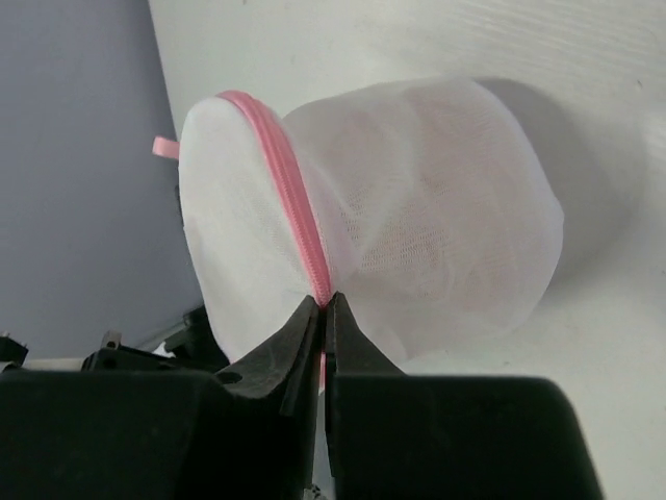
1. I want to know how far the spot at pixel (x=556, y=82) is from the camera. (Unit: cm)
20.9 cm
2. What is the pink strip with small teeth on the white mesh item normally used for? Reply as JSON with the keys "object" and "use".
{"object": "zipper", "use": "opening and closing the item"}
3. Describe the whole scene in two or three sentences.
A white, slightly see-through mesh bag with a pink zipper is pinched between two dark gripper fingers. Behind it is a pale, off-white surface with a soft shadow on it, and a grey area fills the left side. Some dark equipment can be partly seen at the lower left.
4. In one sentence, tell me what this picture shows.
A dark gripper is holding a white mesh bag with a pink zipper over a pale surface.
